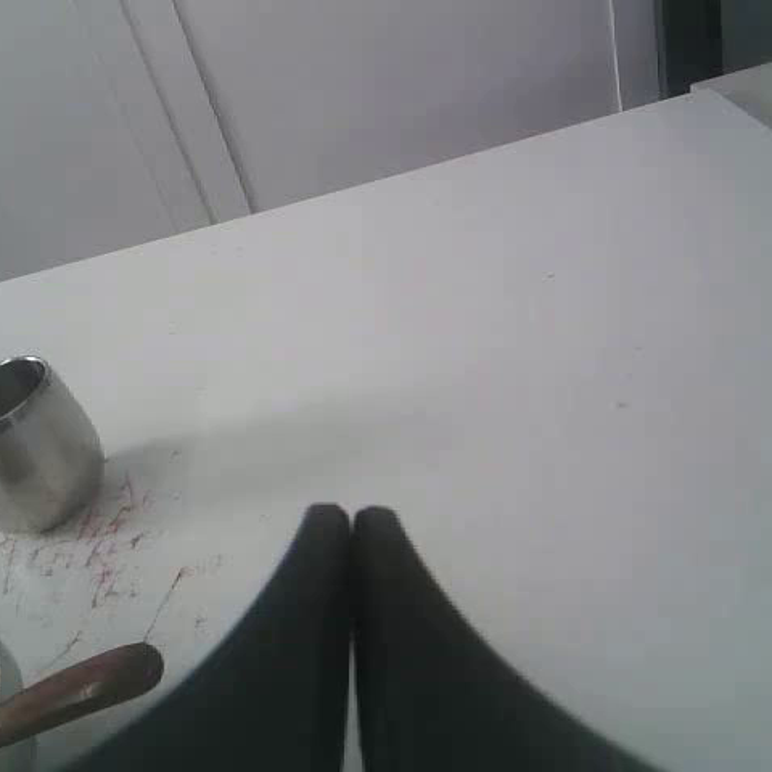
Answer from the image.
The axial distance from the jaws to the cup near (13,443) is 0.25 meters.
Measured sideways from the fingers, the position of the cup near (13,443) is 0.16 meters to the left.
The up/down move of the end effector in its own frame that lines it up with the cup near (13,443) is 0.11 meters down.
